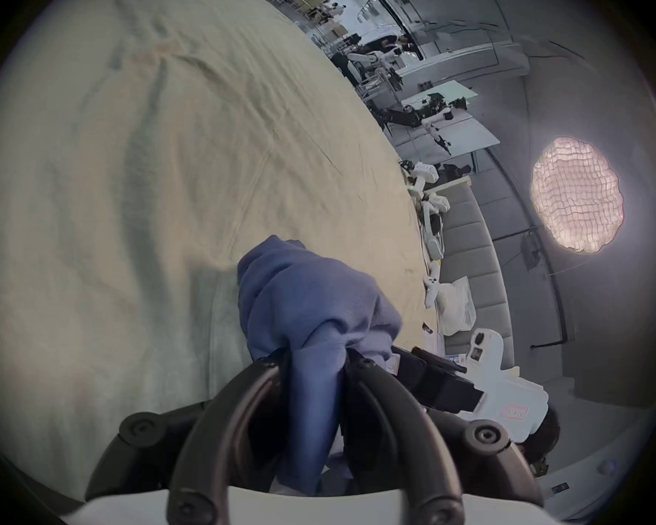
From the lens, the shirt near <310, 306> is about 10 centimetres away.
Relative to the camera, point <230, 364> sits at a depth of 10 centimetres.
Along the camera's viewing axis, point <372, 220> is 36 centimetres out.
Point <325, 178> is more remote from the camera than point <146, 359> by 19 centimetres.
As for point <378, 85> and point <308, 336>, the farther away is point <378, 85>.
